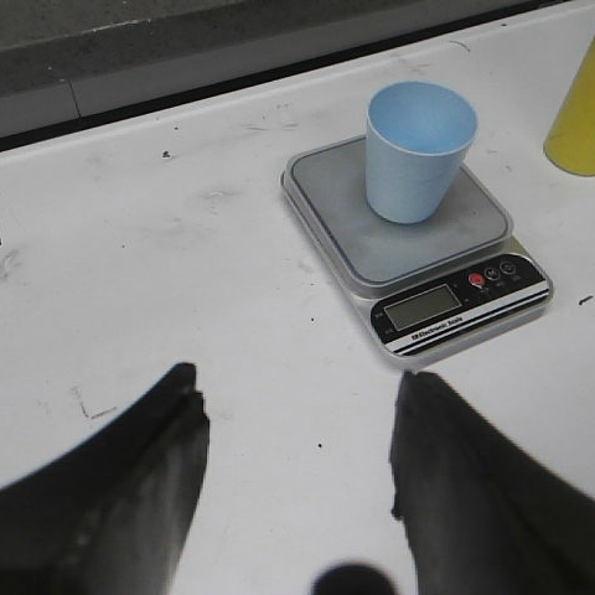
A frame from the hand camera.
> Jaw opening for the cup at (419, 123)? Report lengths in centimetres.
Roughly 6.7 centimeters
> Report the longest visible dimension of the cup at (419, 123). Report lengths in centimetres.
Roughly 9.9 centimeters
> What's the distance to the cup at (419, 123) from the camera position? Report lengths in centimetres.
Roughly 45.1 centimeters
